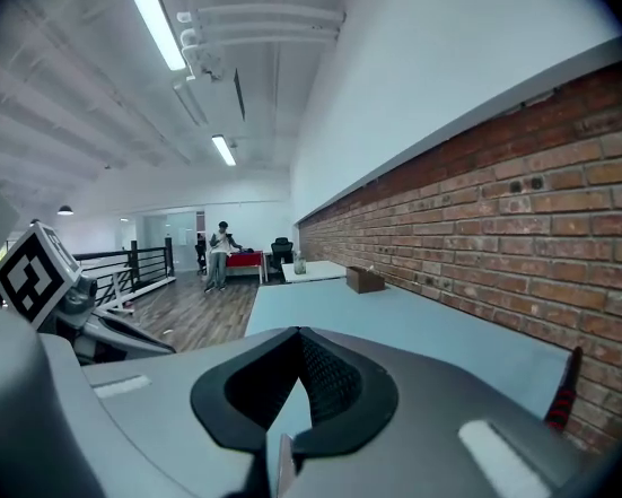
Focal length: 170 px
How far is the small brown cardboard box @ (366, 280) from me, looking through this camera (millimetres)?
867 mm

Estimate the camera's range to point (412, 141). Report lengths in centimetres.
55.6 cm

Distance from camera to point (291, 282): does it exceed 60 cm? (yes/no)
yes

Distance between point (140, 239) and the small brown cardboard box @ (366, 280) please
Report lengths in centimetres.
604.0 cm

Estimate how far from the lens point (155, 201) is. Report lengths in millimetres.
3565 mm

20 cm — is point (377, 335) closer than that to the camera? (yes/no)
no

